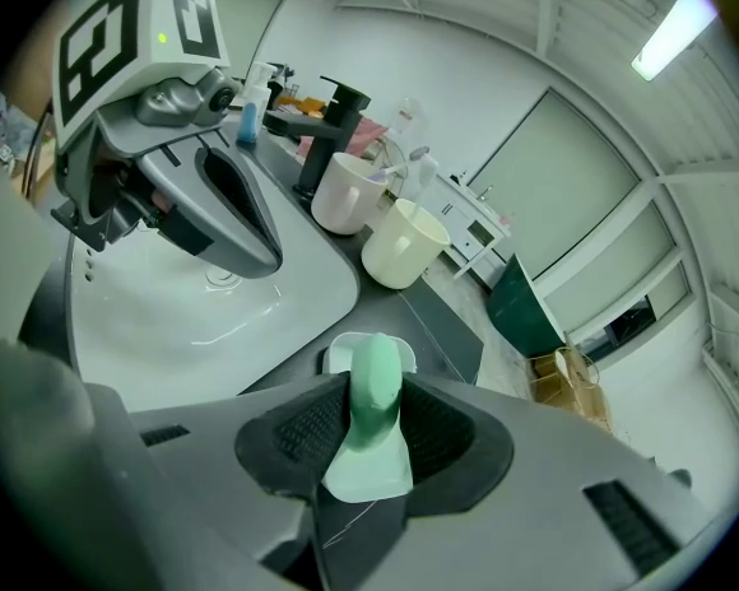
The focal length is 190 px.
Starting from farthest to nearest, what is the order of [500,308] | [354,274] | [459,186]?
[500,308], [459,186], [354,274]

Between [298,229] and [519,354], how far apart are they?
261.7cm

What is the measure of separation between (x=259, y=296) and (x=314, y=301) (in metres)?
0.054

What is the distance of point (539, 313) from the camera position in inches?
60.61

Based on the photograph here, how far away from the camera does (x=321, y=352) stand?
0.163 meters

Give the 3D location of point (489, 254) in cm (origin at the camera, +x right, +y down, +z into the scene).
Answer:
(155.8, -51.9, 217.8)

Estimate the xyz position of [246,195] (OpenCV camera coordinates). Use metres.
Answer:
(-0.085, -0.066, 0.108)

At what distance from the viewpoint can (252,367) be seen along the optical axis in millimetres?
129

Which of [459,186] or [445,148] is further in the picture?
[445,148]

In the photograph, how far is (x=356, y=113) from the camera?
0.656ft

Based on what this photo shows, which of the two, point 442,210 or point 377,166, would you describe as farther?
point 377,166

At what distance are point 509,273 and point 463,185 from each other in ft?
3.866

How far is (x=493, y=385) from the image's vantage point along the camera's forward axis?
138.3 centimetres

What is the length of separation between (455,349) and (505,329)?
2.185 meters

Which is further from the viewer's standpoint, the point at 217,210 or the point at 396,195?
the point at 396,195

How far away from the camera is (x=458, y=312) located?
1.745 meters

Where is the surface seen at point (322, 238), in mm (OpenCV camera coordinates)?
(-65, -78, 255)

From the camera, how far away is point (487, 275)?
90.98 inches

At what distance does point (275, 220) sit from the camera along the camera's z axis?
232mm

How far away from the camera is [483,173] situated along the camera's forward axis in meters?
1.872

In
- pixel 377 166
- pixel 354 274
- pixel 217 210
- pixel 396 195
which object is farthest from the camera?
pixel 396 195

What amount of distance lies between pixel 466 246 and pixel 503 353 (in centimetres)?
122.6

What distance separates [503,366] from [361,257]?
205.2cm
